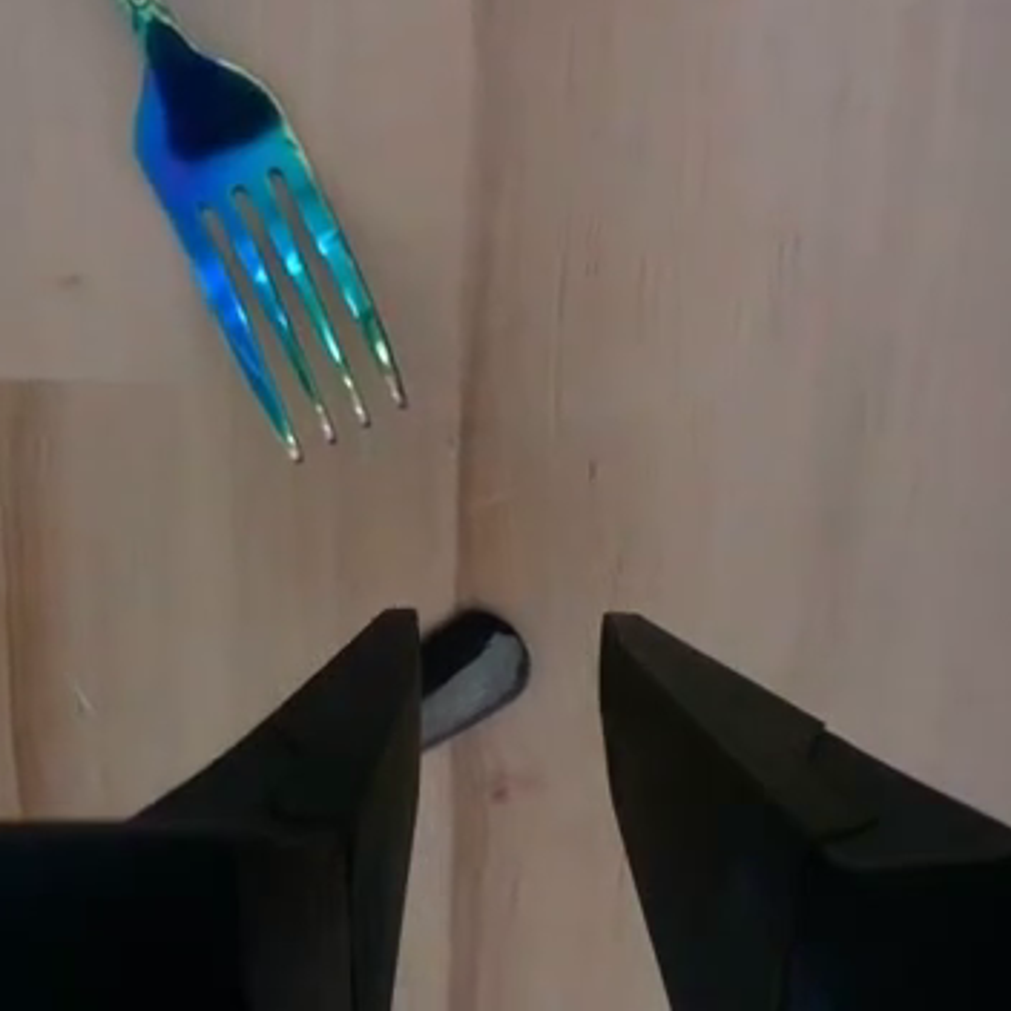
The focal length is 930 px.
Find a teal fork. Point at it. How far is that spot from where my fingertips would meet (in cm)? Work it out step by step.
Where the fingertips would meet: at (535, 665), depth ≈ 11.0 cm
Teal fork: at (262, 285), depth ≈ 15.6 cm
Forward = object depth − fingertip depth = 15.6 − 11.0 = 4.6 cm
Right of the fingertips ≈ -4.1 cm
Down from the fingertips ≈ -5.6 cm
Distance = √(forward² + right² + down²) = √(4.6² + (-4.1)² + (-5.6)²) = 8.3 cm
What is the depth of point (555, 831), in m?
0.18
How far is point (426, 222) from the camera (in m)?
0.16
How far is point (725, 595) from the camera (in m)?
0.17
